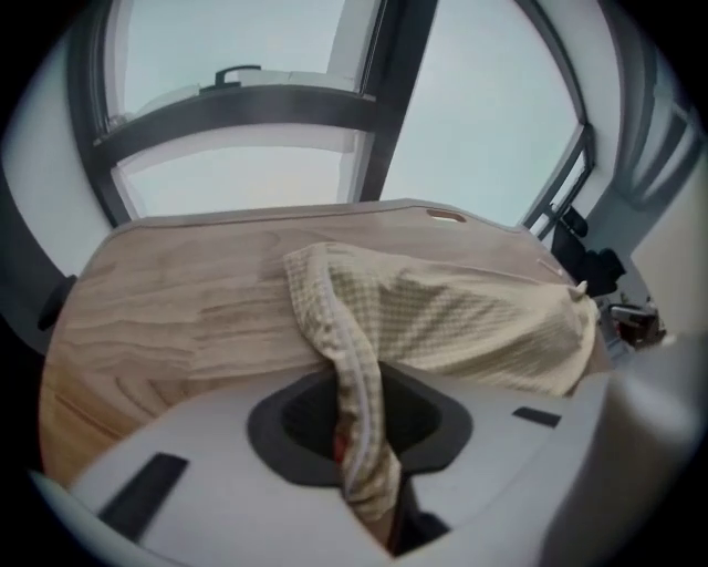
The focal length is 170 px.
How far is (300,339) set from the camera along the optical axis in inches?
4.52

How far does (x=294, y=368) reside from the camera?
10.8 centimetres

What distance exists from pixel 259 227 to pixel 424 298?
7.85 inches

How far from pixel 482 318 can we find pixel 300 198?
0.610 metres

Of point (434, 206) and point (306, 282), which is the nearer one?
point (306, 282)

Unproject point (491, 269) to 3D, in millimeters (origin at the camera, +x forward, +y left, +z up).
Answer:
(231, -225, 20)

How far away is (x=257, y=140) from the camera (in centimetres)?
34.2

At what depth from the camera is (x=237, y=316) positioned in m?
0.112

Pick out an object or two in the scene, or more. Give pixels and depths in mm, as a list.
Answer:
- pants (465, 322): 151 mm

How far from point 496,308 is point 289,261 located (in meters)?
0.246

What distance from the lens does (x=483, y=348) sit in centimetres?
13.3

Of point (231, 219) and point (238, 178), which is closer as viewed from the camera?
point (231, 219)

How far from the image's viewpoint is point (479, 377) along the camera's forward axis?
0.424ft

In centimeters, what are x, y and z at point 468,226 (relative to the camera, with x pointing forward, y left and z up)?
(31.7, -24.8, 12.2)

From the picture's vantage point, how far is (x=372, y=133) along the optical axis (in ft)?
1.224

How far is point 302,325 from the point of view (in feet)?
0.396

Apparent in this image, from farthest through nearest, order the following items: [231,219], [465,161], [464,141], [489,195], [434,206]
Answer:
[489,195] > [465,161] > [464,141] > [434,206] > [231,219]

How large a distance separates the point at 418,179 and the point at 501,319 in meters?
0.683
